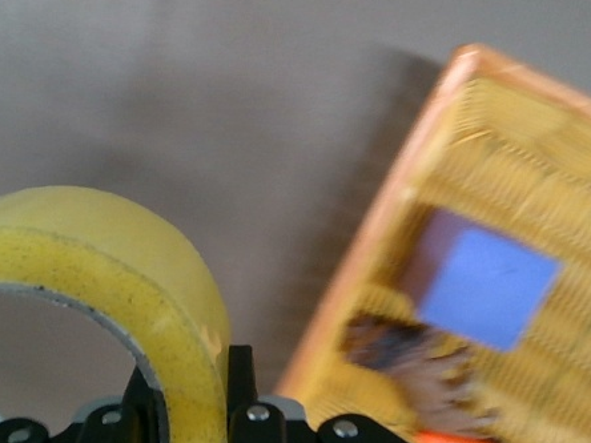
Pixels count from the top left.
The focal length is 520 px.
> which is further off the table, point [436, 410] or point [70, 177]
Point [436, 410]
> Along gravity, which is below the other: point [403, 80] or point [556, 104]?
Point [403, 80]
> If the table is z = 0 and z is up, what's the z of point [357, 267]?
6.9 centimeters
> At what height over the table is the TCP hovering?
21.4 centimeters
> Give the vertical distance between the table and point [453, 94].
7.0 centimeters
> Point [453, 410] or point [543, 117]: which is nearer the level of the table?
Point [453, 410]
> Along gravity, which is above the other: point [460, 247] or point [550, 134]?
Point [460, 247]
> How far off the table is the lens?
36.7 centimeters
